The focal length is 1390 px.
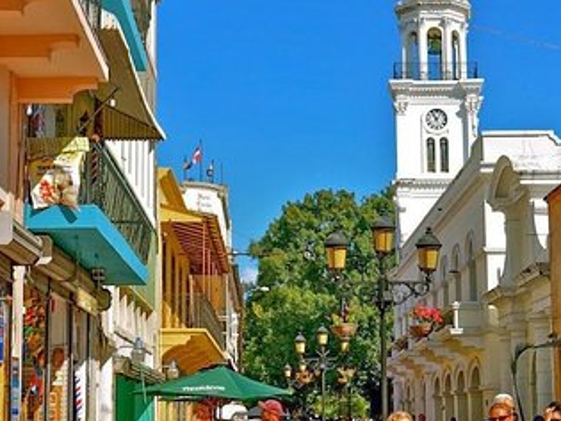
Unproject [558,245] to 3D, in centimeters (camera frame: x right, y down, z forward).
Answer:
(590, 74, 2946)

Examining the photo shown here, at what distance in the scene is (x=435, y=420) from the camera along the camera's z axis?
52.0m

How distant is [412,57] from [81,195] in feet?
191

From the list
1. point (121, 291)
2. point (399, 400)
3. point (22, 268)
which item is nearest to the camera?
point (22, 268)

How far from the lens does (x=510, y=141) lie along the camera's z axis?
38.2 metres

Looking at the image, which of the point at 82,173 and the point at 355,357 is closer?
the point at 82,173

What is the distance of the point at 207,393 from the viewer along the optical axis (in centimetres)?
2182

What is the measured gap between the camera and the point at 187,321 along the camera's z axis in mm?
40961

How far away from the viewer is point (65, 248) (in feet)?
57.4

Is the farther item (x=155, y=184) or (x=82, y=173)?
(x=155, y=184)

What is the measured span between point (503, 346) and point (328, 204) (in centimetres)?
4210

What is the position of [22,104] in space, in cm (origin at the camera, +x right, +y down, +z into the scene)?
(-262, -107, 1423)

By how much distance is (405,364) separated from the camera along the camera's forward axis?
56762 mm

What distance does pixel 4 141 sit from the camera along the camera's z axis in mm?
13616

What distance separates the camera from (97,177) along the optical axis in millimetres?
17705

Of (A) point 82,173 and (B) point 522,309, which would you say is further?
(B) point 522,309

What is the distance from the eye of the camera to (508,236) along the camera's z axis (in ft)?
118

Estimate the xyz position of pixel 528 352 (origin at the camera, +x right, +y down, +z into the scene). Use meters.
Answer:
(6.21, 3.55, 34.75)

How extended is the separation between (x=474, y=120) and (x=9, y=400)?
59454 mm

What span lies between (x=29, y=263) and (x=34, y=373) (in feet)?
13.3

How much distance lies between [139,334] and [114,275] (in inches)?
406

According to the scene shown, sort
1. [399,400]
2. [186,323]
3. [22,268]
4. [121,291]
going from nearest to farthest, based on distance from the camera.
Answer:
[22,268], [121,291], [186,323], [399,400]

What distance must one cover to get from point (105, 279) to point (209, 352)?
60.4 feet
